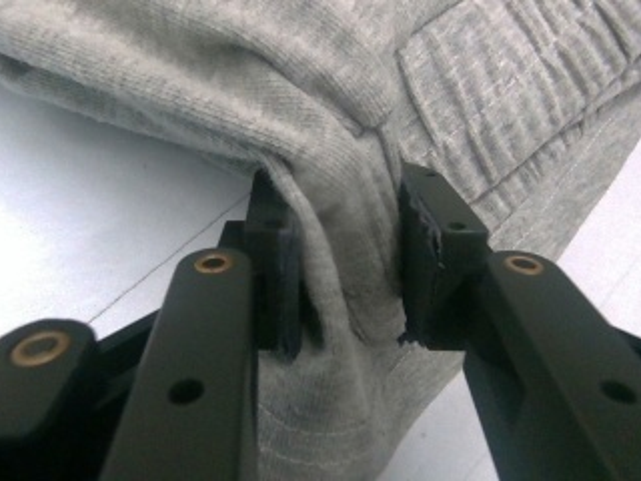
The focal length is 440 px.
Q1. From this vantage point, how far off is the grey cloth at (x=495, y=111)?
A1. About 0.113 m.

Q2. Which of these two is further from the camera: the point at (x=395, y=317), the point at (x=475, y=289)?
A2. The point at (x=395, y=317).

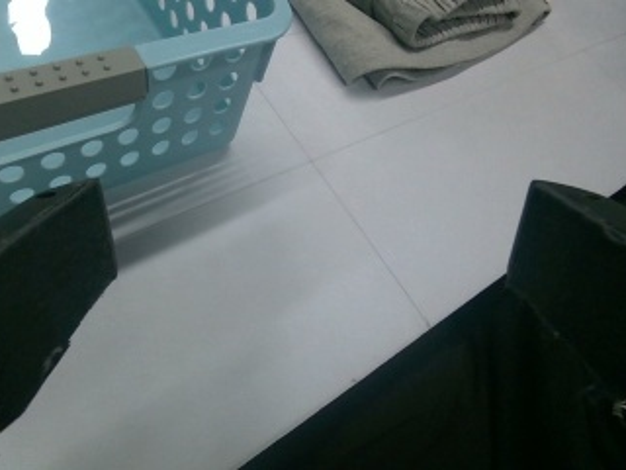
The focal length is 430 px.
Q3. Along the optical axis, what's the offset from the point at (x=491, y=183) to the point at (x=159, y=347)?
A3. About -0.108 m.

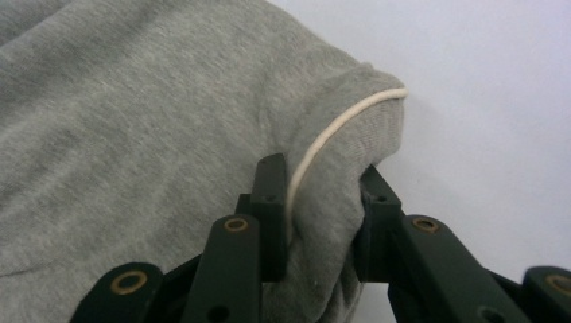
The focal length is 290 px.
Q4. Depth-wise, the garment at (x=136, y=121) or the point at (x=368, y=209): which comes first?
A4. The point at (x=368, y=209).

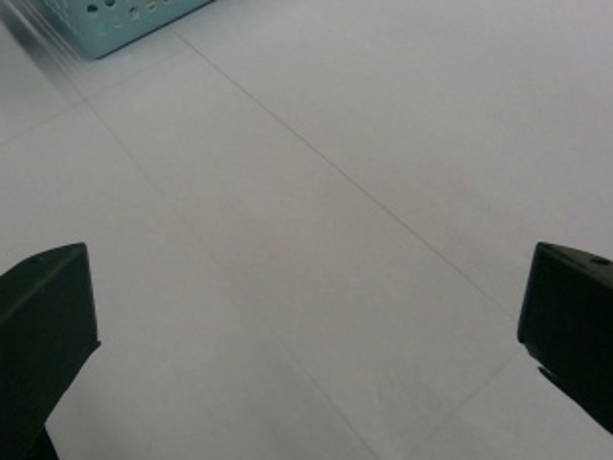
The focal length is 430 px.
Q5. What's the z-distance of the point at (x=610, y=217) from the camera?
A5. About 0.243 m.

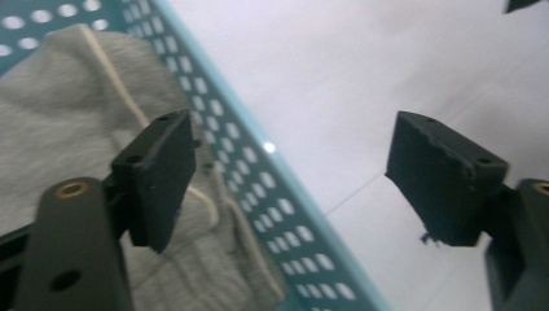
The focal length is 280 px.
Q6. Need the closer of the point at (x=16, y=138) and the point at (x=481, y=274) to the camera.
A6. The point at (x=16, y=138).

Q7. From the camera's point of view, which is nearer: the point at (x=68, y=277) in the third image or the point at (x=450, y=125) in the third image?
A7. The point at (x=68, y=277) in the third image.

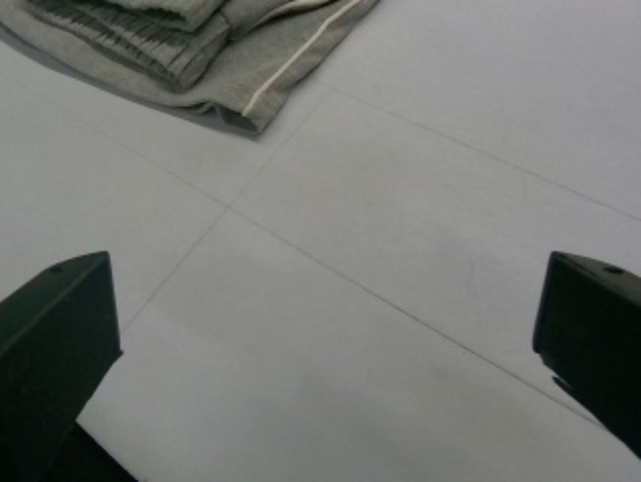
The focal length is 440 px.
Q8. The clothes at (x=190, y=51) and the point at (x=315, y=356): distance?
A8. About 0.168 m.

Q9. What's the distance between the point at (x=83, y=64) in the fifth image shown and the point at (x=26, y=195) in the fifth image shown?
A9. About 0.073 m.

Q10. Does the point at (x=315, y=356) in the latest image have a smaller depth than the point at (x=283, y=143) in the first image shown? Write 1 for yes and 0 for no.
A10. 0

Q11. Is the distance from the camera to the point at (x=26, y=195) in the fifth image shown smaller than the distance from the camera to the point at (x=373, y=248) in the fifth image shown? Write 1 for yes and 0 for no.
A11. 1

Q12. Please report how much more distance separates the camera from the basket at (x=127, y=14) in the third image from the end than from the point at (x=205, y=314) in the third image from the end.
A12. About 0.105 m.

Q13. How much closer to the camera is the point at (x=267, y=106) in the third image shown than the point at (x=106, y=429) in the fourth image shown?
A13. 0.063 m.

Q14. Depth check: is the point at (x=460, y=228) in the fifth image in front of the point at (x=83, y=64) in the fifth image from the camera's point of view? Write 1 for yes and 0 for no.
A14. 1

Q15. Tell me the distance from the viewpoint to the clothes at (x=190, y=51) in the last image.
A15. About 0.225 m.

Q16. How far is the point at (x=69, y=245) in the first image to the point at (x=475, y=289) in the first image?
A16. About 0.090 m.

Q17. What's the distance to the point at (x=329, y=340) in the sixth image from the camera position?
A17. About 0.176 m.

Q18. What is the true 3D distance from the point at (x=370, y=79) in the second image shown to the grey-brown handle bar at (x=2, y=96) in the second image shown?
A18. About 0.220 m.

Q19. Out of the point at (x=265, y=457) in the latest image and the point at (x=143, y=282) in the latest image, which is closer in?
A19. The point at (x=265, y=457) in the latest image.

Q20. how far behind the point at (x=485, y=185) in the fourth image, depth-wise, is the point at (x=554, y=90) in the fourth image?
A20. About 0.042 m.

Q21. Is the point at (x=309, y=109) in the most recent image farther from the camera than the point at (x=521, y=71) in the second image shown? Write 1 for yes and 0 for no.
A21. 0

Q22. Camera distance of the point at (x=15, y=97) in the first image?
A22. About 0.104 m.

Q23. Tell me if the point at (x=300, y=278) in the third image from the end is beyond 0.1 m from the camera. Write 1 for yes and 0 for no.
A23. 1

